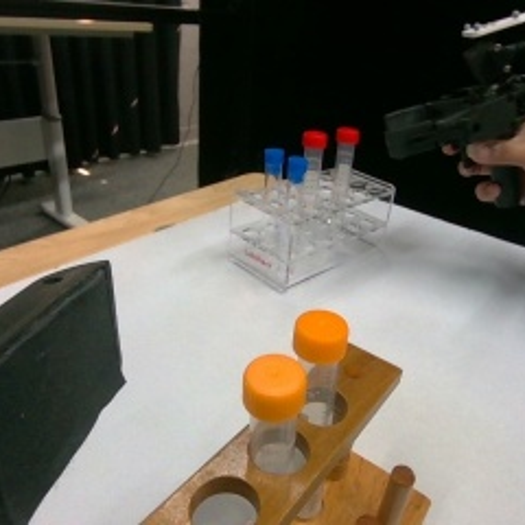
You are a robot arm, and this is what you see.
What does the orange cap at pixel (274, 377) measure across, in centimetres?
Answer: 2.0
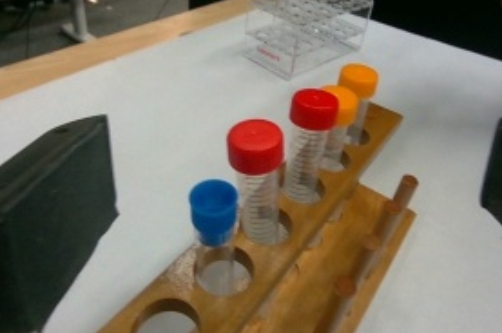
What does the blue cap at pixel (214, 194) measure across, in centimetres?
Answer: 1.4
